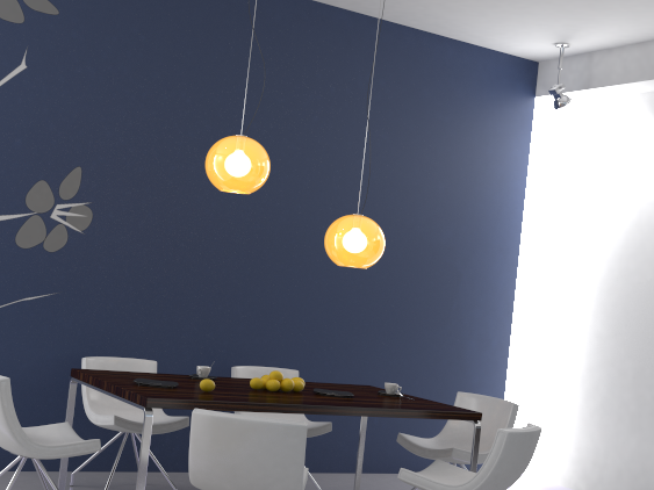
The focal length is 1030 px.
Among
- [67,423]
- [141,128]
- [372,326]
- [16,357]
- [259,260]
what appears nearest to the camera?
[67,423]

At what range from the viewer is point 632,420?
26.1 ft

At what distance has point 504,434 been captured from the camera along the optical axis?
500 cm

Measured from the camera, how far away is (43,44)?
259 inches

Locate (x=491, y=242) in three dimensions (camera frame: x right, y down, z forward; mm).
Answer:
(1365, -23, 8611)

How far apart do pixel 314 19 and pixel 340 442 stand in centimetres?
320

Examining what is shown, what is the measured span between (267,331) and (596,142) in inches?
127

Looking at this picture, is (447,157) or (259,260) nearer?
(259,260)

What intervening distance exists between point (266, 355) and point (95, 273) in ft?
4.73

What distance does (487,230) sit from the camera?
8.58 m

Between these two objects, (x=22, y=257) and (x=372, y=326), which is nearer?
(x=22, y=257)

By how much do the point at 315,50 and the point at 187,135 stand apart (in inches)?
48.7

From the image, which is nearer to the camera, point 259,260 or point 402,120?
point 259,260

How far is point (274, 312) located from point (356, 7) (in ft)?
7.74

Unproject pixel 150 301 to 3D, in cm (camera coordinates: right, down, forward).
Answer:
(-121, 39, 700)

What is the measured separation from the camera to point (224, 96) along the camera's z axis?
286 inches

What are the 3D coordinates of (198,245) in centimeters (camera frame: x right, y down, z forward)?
(-90, 0, 719)

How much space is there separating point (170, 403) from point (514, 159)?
475 cm

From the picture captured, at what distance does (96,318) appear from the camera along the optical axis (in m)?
6.80

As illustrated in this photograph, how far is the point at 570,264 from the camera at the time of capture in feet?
28.4

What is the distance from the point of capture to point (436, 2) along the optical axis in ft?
24.3

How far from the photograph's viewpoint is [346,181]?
7.84 metres

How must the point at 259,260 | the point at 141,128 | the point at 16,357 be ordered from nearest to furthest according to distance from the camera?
the point at 16,357, the point at 141,128, the point at 259,260
